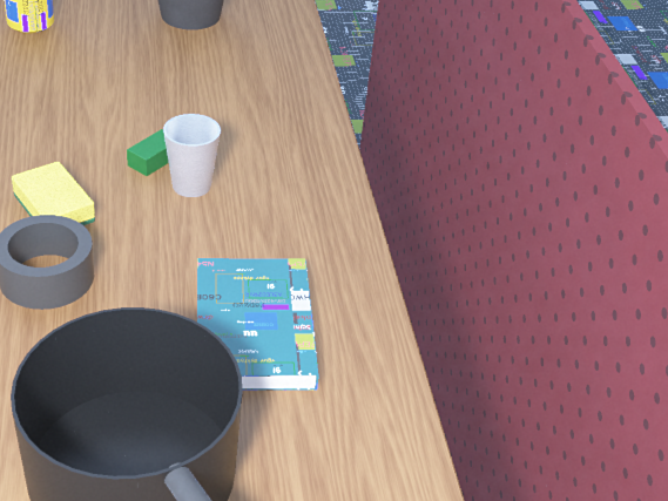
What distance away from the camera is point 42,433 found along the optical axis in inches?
40.05

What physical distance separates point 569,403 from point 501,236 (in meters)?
0.34

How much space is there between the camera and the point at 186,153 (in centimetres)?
127.3

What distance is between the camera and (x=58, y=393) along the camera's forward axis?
1.02 m

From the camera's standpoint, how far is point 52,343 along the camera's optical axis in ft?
3.20

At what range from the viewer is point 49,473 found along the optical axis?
87.7cm

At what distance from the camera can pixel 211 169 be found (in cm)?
131.5

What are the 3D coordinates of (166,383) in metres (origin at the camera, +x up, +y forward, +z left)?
(-0.132, 1.063, 0.167)

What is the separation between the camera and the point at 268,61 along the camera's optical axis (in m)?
1.59

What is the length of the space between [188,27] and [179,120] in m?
0.38

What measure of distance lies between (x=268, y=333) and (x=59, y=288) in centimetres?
23.1

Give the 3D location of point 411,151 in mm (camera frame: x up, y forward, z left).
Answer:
(207, 2249, -162)

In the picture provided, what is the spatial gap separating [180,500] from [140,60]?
87.5 cm

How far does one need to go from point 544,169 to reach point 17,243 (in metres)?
0.74

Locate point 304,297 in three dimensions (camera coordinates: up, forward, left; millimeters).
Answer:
(-52, 1175, 32)

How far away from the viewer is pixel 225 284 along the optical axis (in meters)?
1.18

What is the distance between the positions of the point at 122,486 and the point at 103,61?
85.0 centimetres

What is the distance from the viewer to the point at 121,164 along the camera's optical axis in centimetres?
136.6
